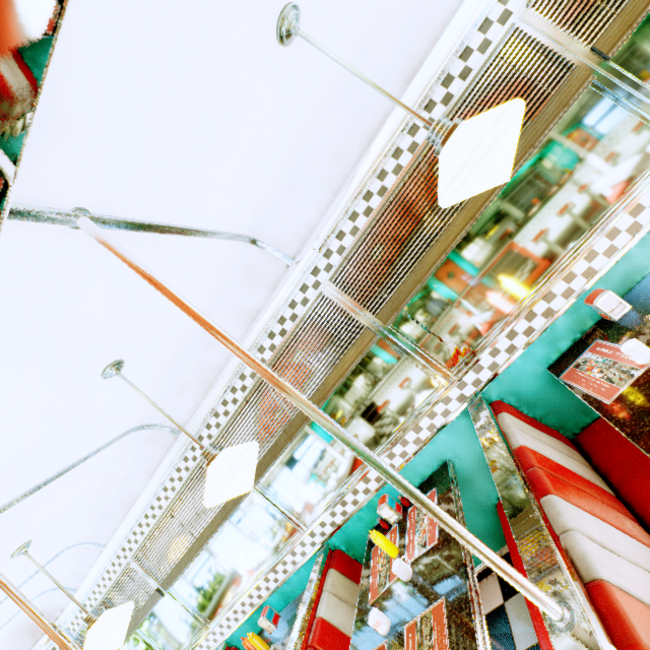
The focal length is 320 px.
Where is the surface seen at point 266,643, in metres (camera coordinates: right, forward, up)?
(-0.56, 3.12, -3.06)

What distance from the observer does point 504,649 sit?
2184mm

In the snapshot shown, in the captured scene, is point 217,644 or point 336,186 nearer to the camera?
point 336,186

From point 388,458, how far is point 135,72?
2.77 meters

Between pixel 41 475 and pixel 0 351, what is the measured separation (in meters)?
1.37

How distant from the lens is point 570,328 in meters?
2.18

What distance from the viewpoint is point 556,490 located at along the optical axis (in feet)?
4.80

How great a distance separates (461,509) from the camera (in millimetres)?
2092

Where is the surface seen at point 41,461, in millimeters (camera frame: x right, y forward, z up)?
(-1738, 1990, -837)

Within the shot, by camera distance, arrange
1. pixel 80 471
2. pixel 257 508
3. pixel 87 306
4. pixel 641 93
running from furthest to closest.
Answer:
pixel 257 508 → pixel 80 471 → pixel 641 93 → pixel 87 306

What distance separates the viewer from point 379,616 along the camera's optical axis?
1848 mm

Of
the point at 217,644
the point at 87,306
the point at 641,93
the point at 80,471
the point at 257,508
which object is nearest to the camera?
the point at 87,306

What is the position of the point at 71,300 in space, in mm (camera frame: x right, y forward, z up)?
(-1060, 1359, 104)

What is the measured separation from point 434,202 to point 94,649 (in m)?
3.95

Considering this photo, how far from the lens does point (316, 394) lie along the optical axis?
2.72 meters

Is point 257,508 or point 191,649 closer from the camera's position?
point 257,508

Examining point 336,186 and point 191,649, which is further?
point 191,649

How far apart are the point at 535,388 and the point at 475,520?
3.94 feet

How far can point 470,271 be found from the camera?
2299 mm

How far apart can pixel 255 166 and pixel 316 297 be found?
1.05 metres

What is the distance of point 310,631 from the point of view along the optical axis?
7.82 ft

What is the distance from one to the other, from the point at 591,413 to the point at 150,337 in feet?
9.92

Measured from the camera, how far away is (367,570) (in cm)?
247
